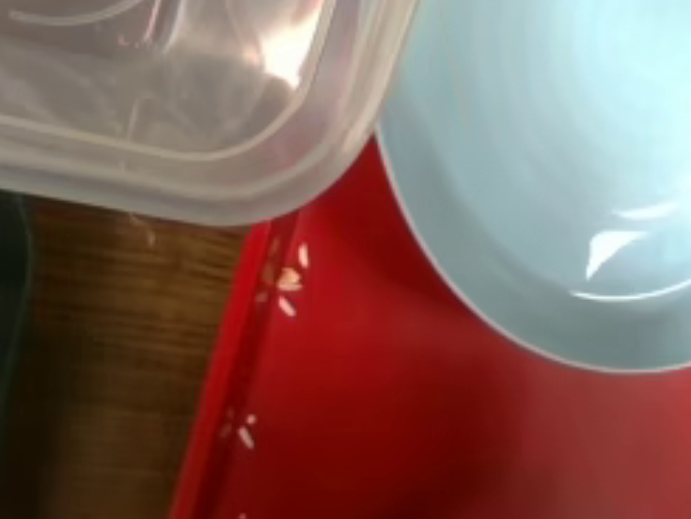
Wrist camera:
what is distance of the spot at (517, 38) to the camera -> About 228 millimeters.
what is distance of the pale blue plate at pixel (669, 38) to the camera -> About 243 millimeters.
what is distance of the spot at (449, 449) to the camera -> About 257 millimeters.
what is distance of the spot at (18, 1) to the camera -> About 193 millimeters.
